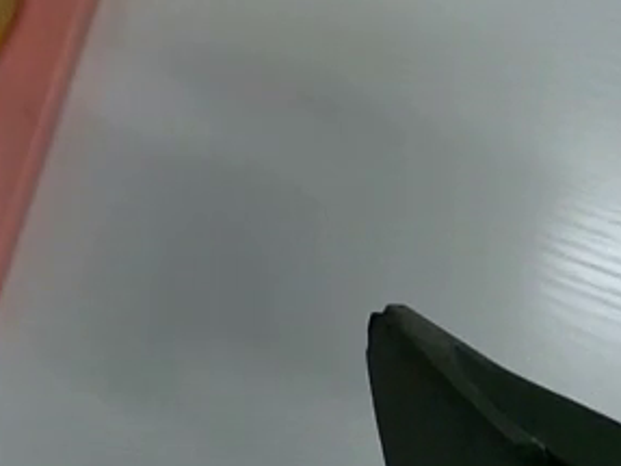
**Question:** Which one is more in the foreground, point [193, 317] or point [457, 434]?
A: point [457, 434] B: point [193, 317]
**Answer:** A: point [457, 434]

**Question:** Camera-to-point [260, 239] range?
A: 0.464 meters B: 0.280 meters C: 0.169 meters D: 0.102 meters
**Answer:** B: 0.280 meters

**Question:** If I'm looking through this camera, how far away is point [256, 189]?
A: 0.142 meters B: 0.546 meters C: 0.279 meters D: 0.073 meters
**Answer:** C: 0.279 meters

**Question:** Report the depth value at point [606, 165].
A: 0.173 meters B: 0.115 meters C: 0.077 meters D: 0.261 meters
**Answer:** D: 0.261 meters

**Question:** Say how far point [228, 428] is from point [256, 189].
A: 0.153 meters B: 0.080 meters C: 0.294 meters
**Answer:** B: 0.080 meters

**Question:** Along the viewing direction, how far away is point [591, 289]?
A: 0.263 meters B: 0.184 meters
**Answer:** A: 0.263 meters

